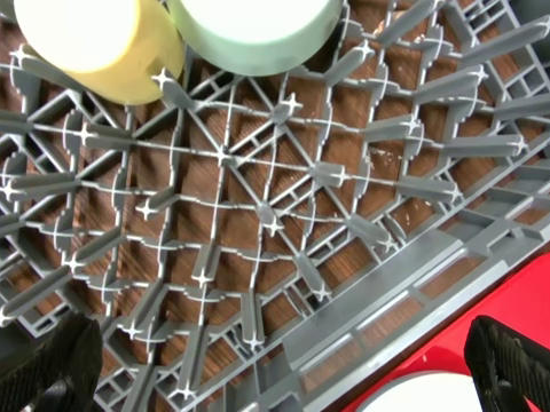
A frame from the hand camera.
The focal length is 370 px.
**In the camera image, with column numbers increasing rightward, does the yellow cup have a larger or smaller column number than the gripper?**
smaller

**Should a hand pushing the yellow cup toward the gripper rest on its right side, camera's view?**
no

